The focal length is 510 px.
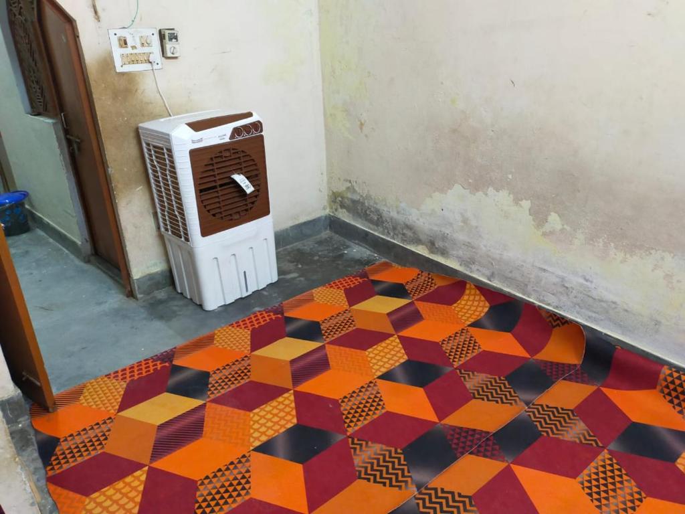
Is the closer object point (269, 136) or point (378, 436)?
point (378, 436)

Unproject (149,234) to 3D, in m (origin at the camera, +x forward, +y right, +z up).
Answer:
(2.60, -0.97, 0.11)

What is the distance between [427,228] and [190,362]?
4.42ft

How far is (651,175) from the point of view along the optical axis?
1.79 metres

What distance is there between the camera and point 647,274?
189 cm

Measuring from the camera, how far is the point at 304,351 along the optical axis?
2.16 m

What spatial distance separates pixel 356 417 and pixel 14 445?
110 centimetres

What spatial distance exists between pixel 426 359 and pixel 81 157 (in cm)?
205

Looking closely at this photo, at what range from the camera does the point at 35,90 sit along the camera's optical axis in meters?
2.84

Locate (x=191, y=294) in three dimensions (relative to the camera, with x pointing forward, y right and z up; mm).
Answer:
(2578, -756, -186)

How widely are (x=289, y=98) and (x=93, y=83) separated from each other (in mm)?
1049

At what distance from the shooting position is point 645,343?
6.47ft

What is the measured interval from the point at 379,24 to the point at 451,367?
5.49ft

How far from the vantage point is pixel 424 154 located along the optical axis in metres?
2.56

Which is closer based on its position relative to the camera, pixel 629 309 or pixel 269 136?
pixel 629 309

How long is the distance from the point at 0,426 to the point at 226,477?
0.65m

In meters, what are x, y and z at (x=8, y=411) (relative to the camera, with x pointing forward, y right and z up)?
(1.64, -1.07, -0.49)

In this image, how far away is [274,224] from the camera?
3105 mm

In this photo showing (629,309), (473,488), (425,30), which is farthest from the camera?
(425,30)

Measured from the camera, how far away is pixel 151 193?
8.34 ft

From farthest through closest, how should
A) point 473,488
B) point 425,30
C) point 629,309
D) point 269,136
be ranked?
point 269,136 → point 425,30 → point 629,309 → point 473,488

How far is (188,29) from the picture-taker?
241 cm

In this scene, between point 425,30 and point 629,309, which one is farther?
point 425,30
